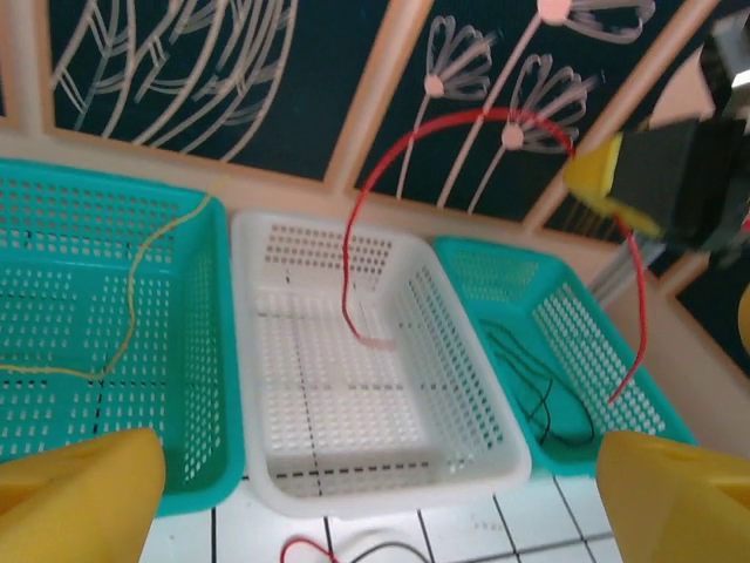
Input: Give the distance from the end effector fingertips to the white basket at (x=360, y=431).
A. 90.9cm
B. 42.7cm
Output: B
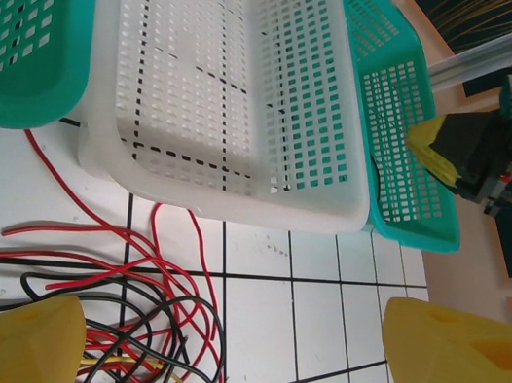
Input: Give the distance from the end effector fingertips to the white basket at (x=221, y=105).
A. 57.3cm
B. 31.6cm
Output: B
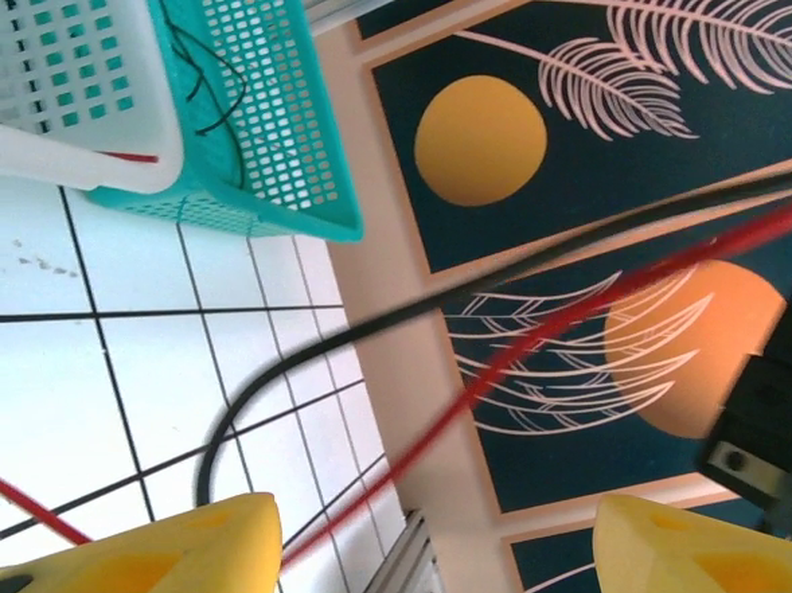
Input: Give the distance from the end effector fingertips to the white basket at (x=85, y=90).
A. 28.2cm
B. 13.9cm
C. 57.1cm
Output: A
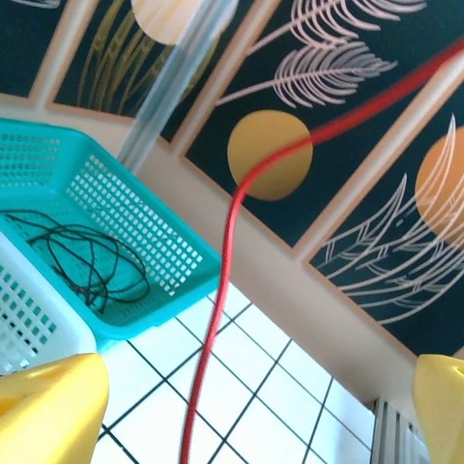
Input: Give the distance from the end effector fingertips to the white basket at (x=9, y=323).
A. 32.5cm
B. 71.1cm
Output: A
